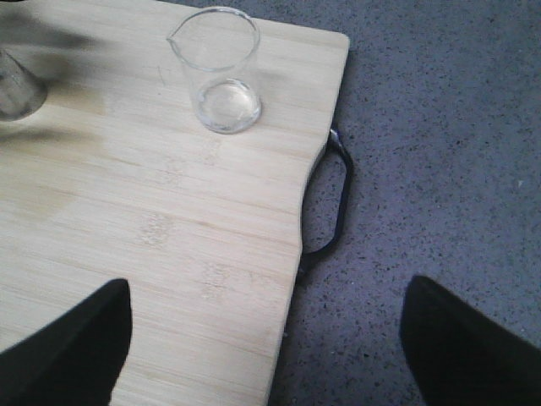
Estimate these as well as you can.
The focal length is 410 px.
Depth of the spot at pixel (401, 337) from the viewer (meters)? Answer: 0.120 m.
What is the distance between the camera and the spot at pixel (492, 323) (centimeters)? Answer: About 8.8 cm.
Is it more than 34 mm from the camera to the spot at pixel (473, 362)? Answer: Yep
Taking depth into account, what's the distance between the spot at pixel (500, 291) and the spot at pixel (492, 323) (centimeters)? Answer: It's about 17.5 cm.
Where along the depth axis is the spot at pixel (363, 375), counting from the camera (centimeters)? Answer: 21.8 cm or so.
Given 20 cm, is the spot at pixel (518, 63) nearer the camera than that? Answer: Nope
